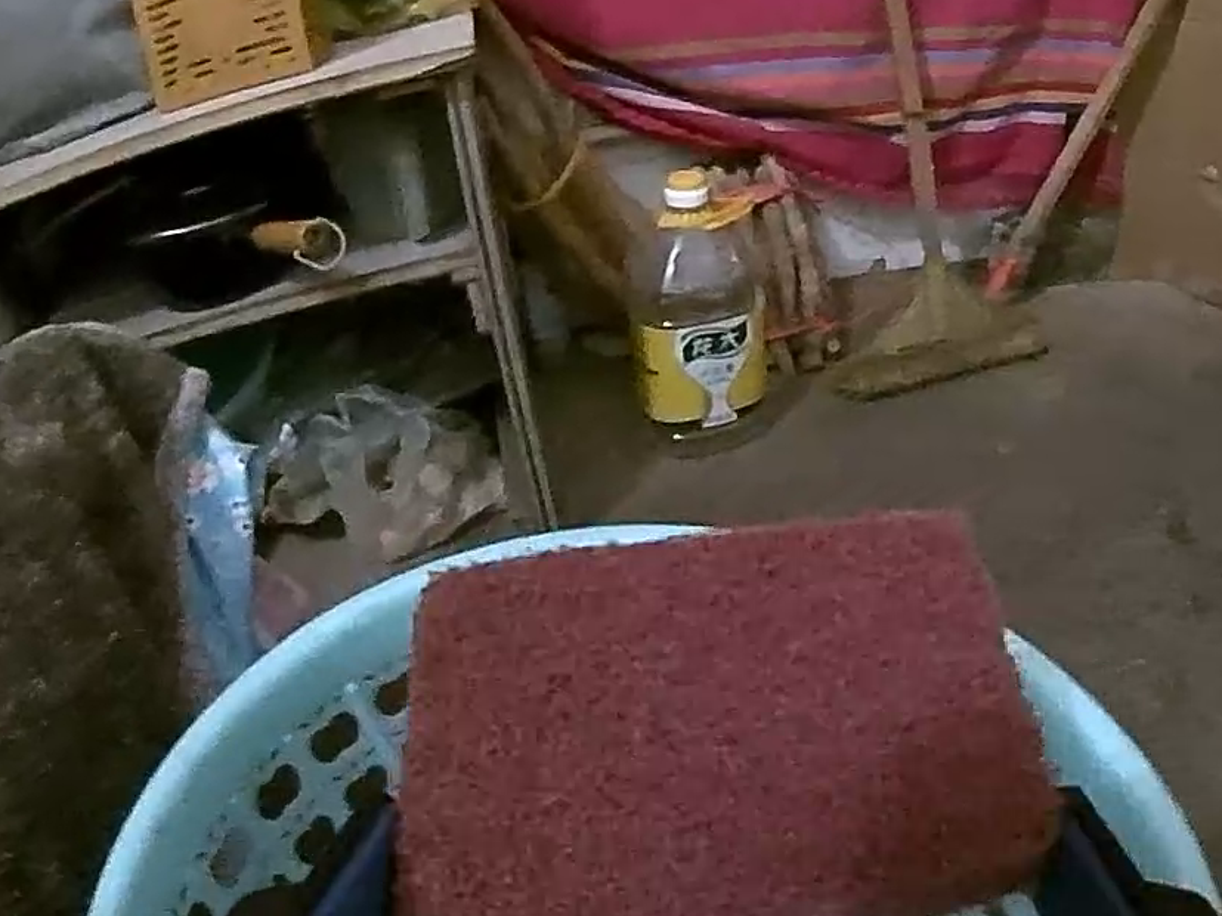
Suppose a gust pushed the oil bottle at [693, 294] rightward in the camera's view. Would that bring it nearer to the broom at [947, 334] side to side?
1. yes
2. no
1.
Were the broom at [947, 334] and the oil bottle at [693, 294] swapped, would the camera then see the oil bottle at [693, 294] to the right or left of the broom at [947, 334]?
1. left
2. right
2.
